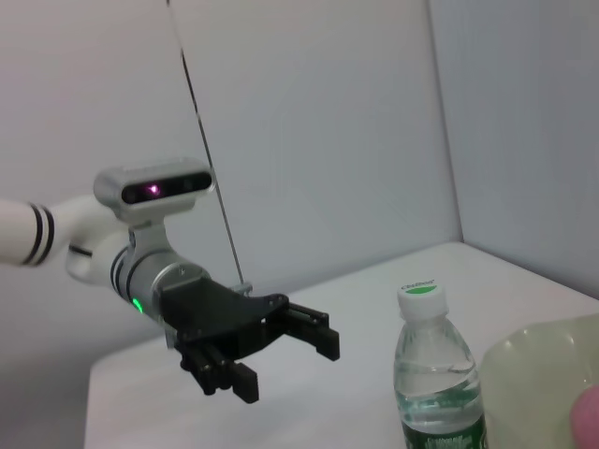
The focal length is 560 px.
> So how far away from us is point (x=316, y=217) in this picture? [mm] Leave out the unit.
870
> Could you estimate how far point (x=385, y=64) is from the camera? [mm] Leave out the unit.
843
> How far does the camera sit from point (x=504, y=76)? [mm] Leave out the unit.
724
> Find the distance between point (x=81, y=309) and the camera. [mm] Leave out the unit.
788
